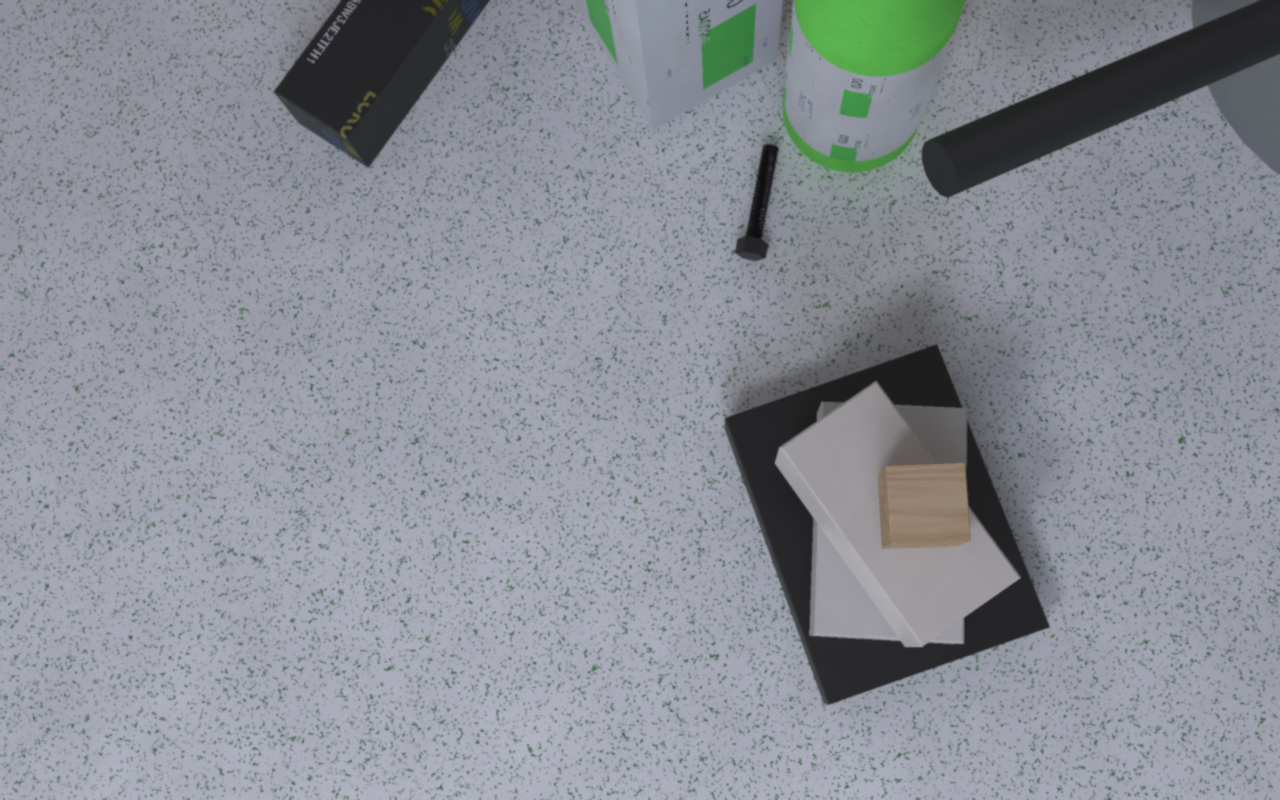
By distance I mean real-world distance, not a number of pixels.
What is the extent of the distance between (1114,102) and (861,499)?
16.8cm

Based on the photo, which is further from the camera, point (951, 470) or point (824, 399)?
point (824, 399)

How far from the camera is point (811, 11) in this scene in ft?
1.64

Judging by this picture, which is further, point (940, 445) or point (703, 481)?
point (703, 481)

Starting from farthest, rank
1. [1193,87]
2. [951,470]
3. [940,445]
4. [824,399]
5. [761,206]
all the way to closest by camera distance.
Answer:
[761,206] > [824,399] > [940,445] > [1193,87] > [951,470]

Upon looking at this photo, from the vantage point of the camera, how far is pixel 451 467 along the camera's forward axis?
0.60 metres

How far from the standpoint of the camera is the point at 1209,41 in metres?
0.49

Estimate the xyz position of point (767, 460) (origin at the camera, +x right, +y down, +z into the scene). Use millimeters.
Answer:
(54, 25, 565)

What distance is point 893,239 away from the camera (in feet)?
2.01

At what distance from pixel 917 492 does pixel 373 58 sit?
31.5 centimetres

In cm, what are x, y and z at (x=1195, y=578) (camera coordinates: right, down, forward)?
(23.8, 7.6, 57.6)

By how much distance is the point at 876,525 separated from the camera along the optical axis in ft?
1.59

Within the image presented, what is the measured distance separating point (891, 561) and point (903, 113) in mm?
194

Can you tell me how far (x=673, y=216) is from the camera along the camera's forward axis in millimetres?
620

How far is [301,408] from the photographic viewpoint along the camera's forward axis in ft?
2.01

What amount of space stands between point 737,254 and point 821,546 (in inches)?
5.85

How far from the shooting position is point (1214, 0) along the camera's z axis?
0.59m
